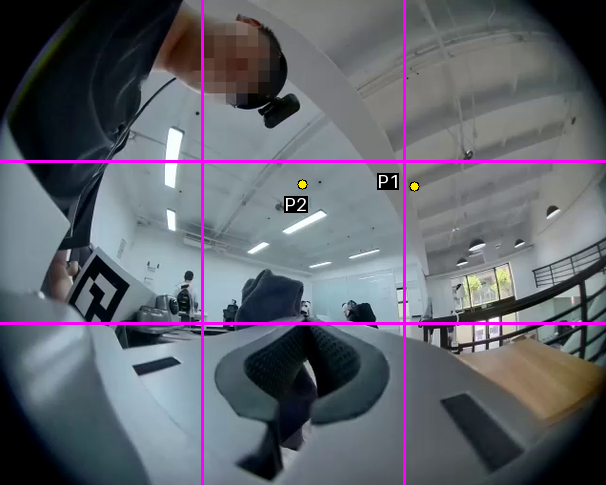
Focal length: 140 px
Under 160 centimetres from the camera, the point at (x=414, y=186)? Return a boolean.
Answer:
False
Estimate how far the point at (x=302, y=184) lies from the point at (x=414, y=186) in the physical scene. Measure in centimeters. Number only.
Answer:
255
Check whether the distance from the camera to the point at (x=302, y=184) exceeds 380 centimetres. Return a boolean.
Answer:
False
